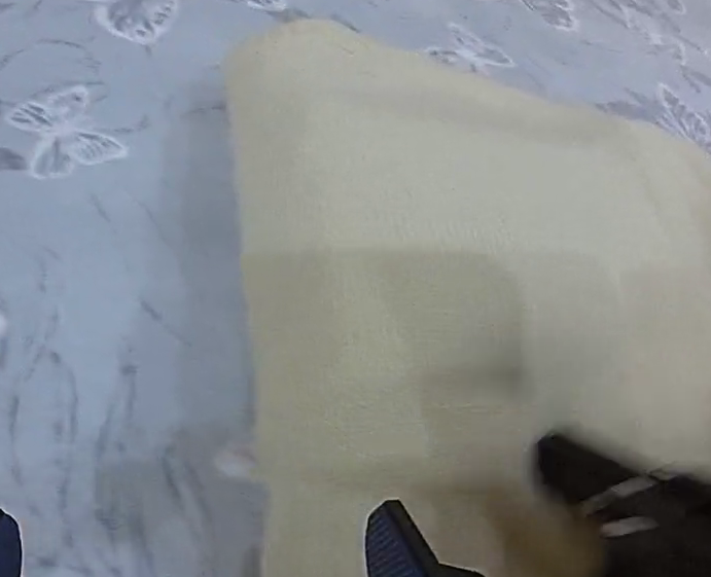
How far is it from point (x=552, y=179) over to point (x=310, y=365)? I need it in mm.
approximately 129 millimetres

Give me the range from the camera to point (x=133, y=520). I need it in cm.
approximately 20.5 centimetres

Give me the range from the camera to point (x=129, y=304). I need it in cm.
approximately 25.1 centimetres

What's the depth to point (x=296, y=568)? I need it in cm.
approximately 17.3 centimetres

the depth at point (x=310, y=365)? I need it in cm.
approximately 18.8 centimetres

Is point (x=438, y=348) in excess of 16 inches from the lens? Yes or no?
no

